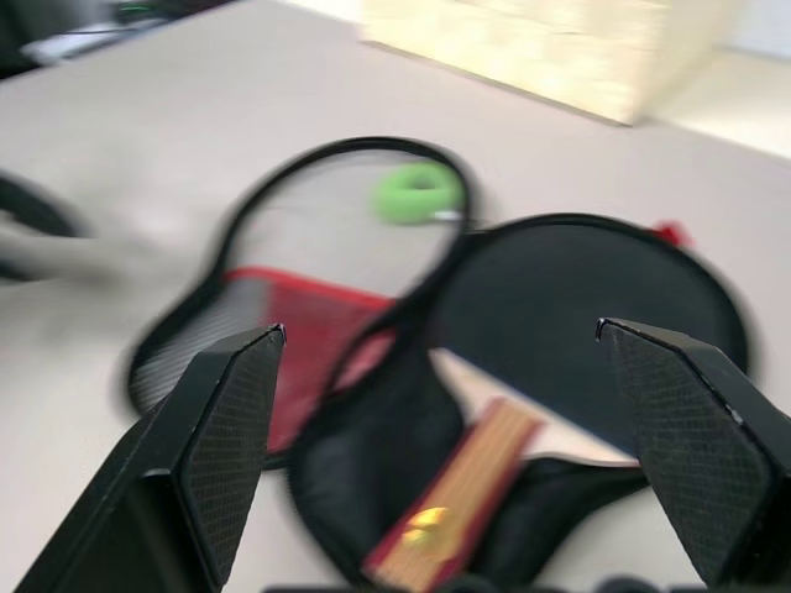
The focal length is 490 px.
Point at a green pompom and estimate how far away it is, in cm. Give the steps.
Pixel: (418, 190)
Edge pixels: (376, 193), (460, 193)
Span in pixels = 460 - 376 = 84 px
Physical span ≈ 5.9 cm
Depth = focal length · physical span / span in pixels = 490 · 5.9 / 84 = 34.4 cm
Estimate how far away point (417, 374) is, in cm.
24.9
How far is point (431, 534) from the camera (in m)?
0.19
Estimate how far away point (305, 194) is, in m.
0.36
